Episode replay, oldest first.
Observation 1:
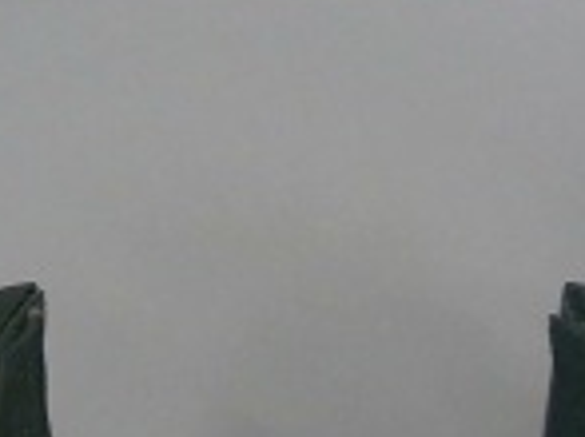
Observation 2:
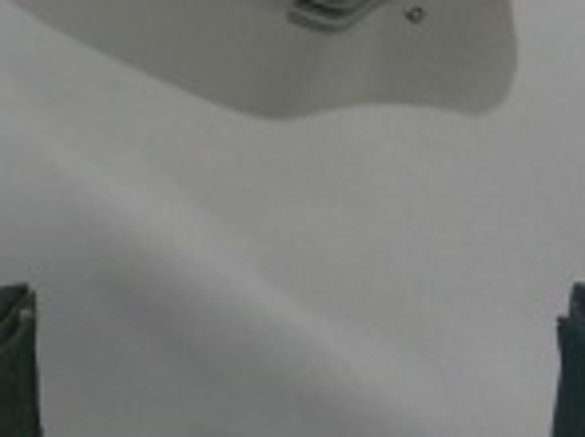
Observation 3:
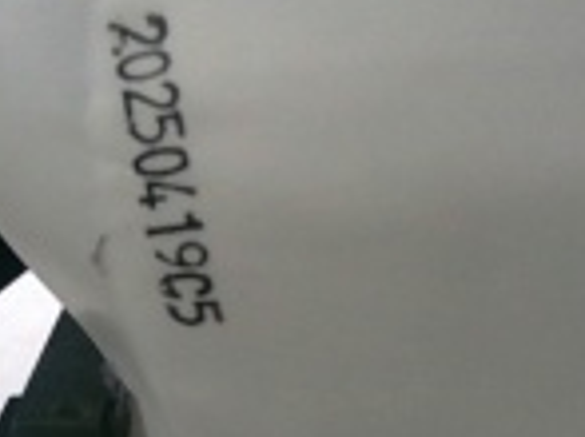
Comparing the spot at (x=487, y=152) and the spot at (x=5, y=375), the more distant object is the spot at (x=5, y=375).
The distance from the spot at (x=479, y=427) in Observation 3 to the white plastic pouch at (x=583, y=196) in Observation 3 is 2.0 cm.
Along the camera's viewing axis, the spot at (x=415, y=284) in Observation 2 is 17.8 cm out.
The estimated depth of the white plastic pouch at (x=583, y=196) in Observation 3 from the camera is 5.8 cm.
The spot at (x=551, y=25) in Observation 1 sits 23.5 cm from the camera.
